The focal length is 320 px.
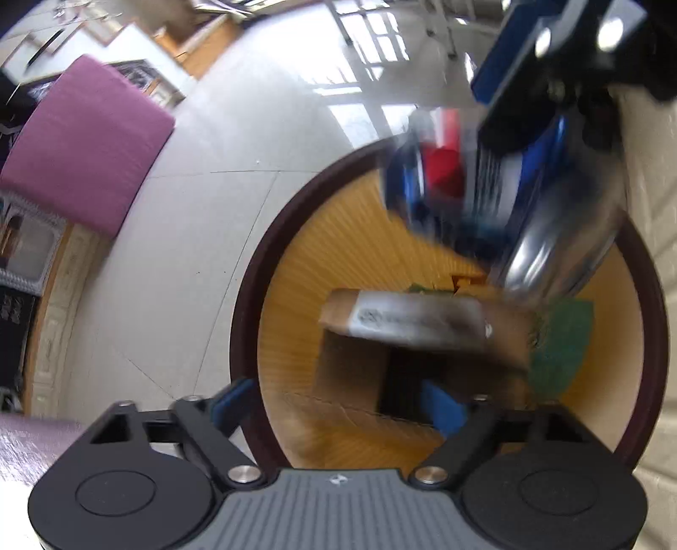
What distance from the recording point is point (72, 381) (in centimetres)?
120.1

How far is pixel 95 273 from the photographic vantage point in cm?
129.8

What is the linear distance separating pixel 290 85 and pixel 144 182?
0.880 metres

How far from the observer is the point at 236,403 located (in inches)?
4.58

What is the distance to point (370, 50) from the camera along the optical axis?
0.961 metres

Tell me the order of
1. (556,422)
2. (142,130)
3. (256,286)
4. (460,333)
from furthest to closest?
1. (142,130)
2. (256,286)
3. (460,333)
4. (556,422)

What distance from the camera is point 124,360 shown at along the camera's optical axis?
39.90 inches

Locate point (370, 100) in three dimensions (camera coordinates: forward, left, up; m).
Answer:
(0.872, -0.107, 0.687)

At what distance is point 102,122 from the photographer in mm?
970

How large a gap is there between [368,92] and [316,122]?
0.210 m

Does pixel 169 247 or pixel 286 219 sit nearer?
pixel 286 219

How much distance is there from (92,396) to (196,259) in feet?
2.851

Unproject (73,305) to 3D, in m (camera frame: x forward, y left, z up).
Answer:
(1.293, 1.454, 0.025)

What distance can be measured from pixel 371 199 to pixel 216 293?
79.7 cm

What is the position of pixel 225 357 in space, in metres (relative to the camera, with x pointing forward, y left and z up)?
(0.818, 0.305, -0.129)

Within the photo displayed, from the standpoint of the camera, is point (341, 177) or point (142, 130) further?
point (142, 130)

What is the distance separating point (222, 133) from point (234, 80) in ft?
1.620

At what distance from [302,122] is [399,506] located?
1143mm

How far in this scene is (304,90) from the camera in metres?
1.015

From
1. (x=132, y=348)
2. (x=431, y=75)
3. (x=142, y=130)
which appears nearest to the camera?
(x=431, y=75)

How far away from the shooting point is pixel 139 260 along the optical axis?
111.8 centimetres

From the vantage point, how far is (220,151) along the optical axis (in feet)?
3.588

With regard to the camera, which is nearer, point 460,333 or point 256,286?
point 460,333
